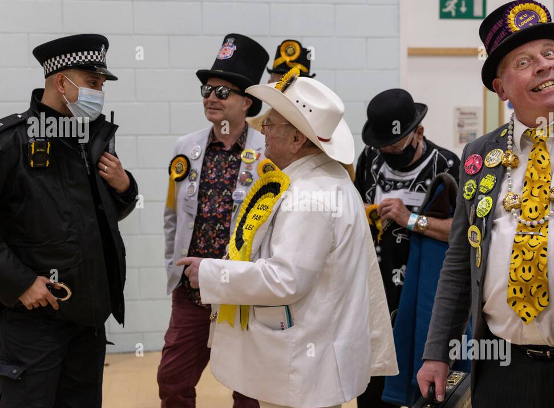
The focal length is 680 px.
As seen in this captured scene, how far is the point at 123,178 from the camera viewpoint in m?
2.74

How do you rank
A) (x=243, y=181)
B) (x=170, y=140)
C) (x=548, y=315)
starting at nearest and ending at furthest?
(x=548, y=315) < (x=243, y=181) < (x=170, y=140)

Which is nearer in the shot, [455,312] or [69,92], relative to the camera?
[455,312]

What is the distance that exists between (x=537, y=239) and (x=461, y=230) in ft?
1.11

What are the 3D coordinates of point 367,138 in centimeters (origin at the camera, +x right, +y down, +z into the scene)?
(42, -30, 317)

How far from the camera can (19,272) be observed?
2.37 m

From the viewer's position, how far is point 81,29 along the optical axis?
5.20 m

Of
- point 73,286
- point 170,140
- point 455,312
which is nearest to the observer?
point 455,312

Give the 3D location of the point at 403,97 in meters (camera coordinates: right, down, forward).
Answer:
(0.57, -0.48, 3.08)

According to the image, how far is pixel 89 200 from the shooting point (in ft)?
8.52

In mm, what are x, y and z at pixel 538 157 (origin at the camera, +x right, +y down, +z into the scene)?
(724, -128, 1868)

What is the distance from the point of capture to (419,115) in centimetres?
310

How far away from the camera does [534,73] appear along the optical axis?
6.02 ft

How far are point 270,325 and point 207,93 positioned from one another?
4.63ft

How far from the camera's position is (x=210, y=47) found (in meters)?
5.27

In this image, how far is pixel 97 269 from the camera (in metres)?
2.57

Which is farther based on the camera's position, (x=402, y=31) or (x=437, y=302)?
(x=402, y=31)

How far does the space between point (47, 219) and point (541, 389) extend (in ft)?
5.71

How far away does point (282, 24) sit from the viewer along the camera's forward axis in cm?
530

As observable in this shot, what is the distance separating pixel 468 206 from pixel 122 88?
147 inches

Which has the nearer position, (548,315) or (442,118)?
(548,315)

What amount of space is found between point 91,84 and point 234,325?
1104mm

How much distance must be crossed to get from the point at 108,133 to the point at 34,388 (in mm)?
997
